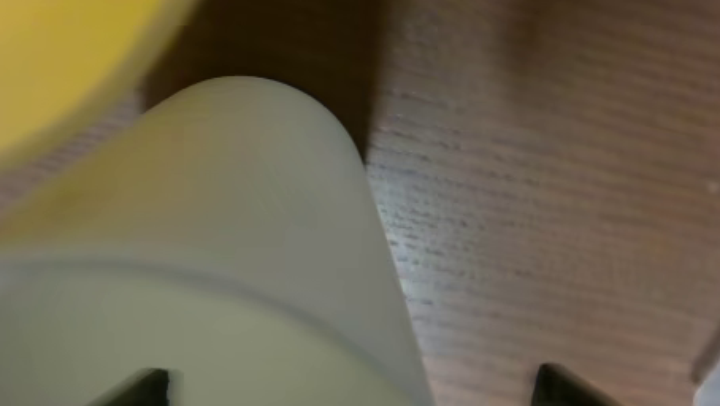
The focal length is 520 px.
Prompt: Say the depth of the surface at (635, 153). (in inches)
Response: 5 inches, roughly.

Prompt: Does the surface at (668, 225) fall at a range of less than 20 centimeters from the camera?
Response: yep

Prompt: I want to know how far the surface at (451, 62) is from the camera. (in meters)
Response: 0.12 meters, roughly.

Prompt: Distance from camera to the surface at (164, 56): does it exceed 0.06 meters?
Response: yep

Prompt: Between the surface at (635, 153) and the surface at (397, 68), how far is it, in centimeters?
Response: About 6 centimeters, straight-line.

